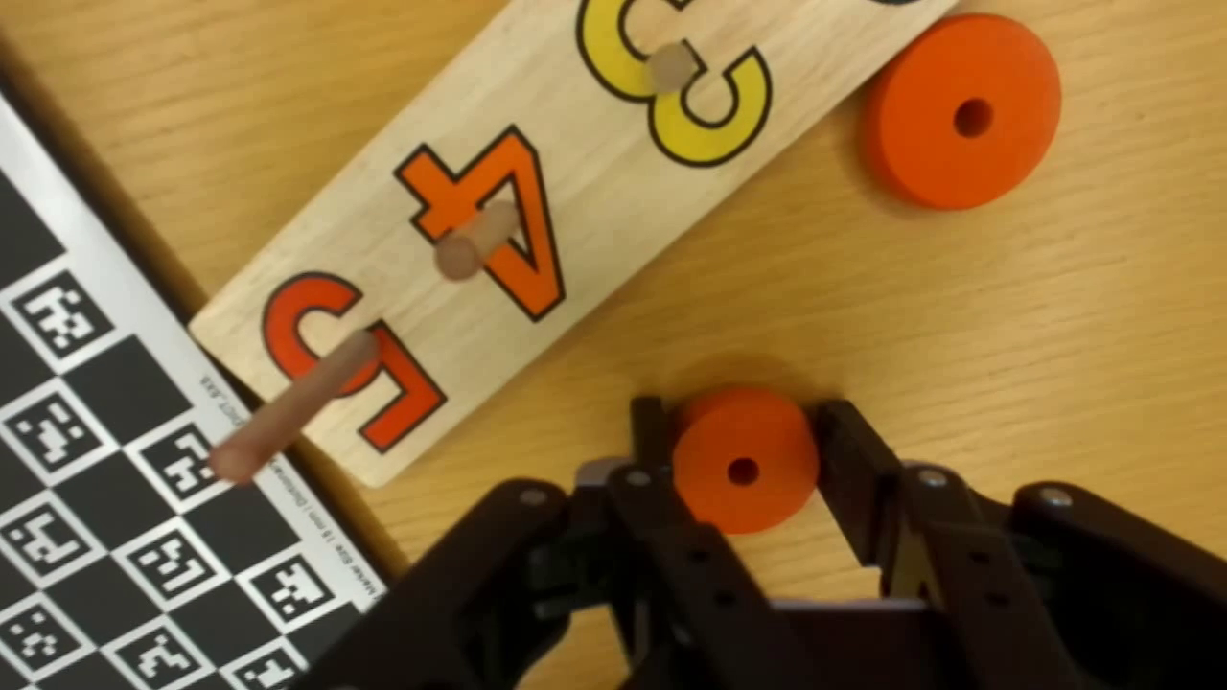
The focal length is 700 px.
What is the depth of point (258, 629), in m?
0.176
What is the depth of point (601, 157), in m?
0.136
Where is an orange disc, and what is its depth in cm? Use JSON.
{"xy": [964, 99], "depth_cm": 13.5}
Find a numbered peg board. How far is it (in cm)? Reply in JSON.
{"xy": [539, 127], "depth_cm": 13.4}
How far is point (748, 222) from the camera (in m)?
0.153
